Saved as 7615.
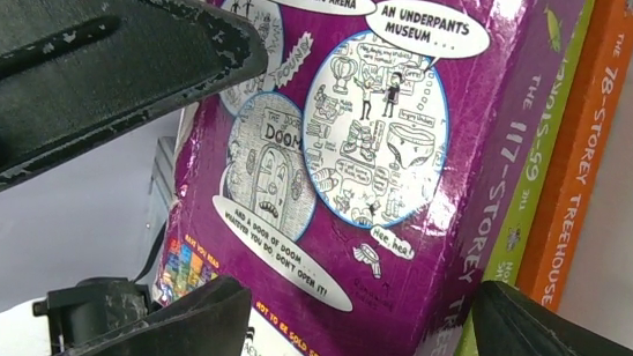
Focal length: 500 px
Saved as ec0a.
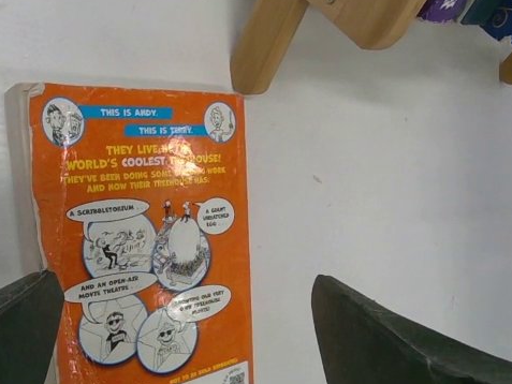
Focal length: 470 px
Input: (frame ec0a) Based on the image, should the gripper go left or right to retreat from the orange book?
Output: right
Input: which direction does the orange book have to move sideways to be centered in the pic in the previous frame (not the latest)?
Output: left
